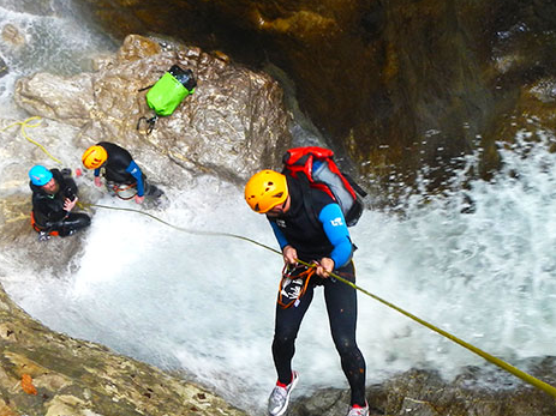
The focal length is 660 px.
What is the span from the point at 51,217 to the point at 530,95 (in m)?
5.05

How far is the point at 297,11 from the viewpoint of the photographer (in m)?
7.48

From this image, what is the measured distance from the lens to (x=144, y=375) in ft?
14.9

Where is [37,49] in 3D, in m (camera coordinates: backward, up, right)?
(-8.98, 2.15, -3.24)

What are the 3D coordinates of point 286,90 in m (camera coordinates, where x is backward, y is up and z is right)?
(-8.67, 1.56, 0.12)

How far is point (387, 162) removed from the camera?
7456 mm

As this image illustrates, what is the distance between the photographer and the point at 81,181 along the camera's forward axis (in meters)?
7.98

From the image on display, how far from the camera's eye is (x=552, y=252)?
536 centimetres

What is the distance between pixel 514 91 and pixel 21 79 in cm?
608

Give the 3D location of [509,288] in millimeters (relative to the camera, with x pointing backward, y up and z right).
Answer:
(-5401, -669, 1931)

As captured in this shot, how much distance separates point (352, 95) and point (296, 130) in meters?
1.16

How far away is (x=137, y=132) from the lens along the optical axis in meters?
8.30

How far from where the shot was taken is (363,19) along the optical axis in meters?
7.05

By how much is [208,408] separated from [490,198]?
11.0 feet

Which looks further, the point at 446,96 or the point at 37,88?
the point at 37,88

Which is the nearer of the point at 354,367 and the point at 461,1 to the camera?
the point at 354,367

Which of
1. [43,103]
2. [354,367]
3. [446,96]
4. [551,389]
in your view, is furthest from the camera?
[43,103]

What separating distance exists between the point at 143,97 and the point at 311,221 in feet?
16.1

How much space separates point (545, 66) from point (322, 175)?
9.62 ft

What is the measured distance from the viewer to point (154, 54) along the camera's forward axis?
8701 millimetres

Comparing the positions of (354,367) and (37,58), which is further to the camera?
(37,58)

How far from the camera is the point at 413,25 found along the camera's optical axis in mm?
6591

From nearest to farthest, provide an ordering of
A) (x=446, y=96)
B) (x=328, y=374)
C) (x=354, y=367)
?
(x=354, y=367) → (x=328, y=374) → (x=446, y=96)
